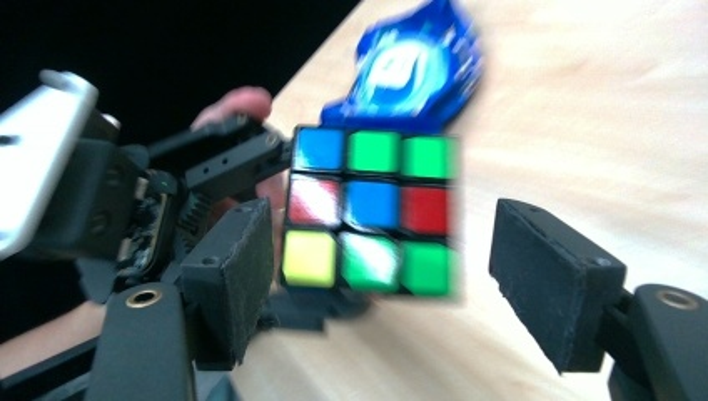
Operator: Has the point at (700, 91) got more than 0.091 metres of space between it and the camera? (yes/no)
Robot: yes
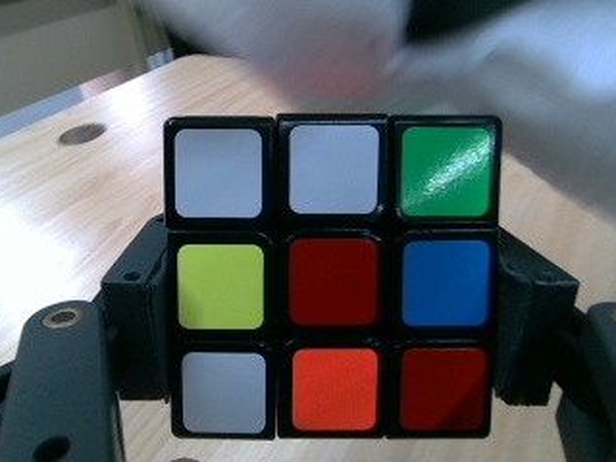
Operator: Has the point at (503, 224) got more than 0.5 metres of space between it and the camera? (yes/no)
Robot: no
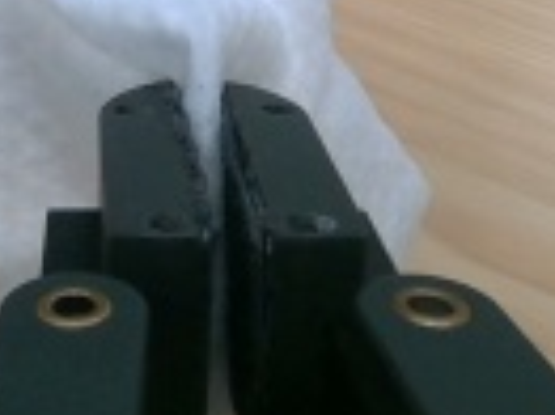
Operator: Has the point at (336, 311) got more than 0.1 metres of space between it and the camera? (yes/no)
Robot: no
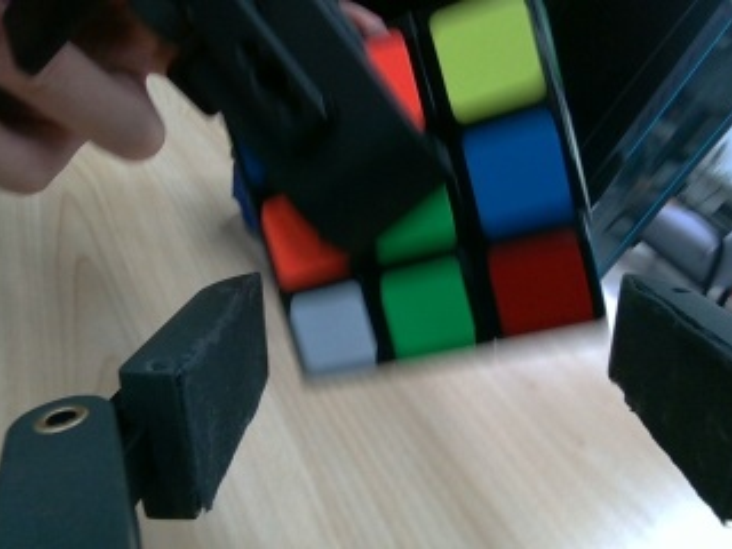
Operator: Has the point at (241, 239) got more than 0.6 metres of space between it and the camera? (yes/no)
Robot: no
